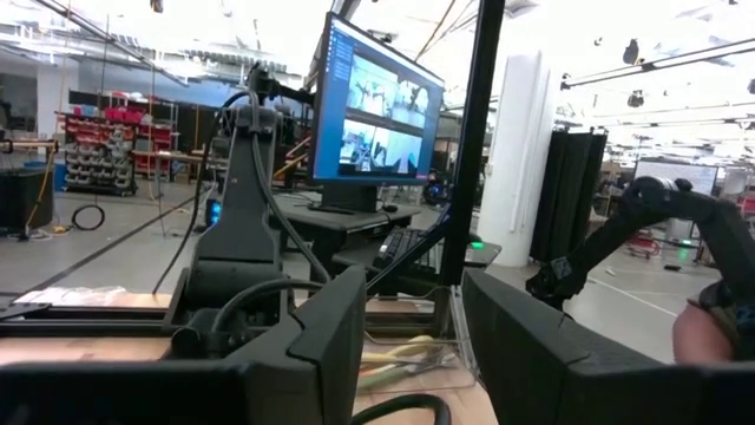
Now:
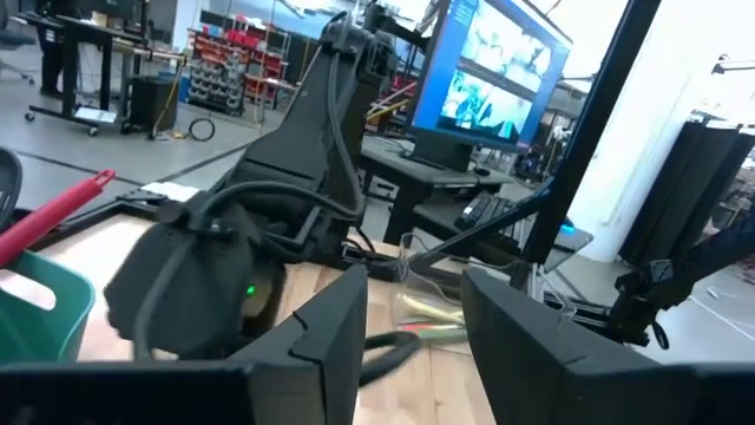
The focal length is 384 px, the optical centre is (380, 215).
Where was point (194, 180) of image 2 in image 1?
[84, 277]
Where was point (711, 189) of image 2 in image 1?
[586, 184]
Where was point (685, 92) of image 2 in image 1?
[546, 108]
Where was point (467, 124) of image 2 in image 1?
[366, 167]
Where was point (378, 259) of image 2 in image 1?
hidden
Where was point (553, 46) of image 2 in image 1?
[428, 86]
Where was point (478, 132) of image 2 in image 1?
[378, 173]
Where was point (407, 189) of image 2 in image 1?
[322, 240]
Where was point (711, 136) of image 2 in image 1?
[574, 140]
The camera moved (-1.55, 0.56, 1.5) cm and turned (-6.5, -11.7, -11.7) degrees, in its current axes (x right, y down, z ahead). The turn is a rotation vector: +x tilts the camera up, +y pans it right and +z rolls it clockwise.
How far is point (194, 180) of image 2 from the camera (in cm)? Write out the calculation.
Match in image 1: (84, 277)
Lens distortion: small
Without the rotation = (84, 277) rotated by (6.5, 11.7, 11.7) degrees = (192, 182)
Disparity in x = 192 - 194 = -2 px, too small to triangulate
Depth: about 299.4 cm
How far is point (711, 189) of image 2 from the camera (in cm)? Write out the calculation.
Match in image 1: (586, 184)
Lens distortion: small
Without the rotation = (586, 184) rotated by (6.5, 11.7, 11.7) degrees = (711, 190)
Disparity in y = 190 - 189 = 1 px, too small to triangulate
Depth: about 307.0 cm
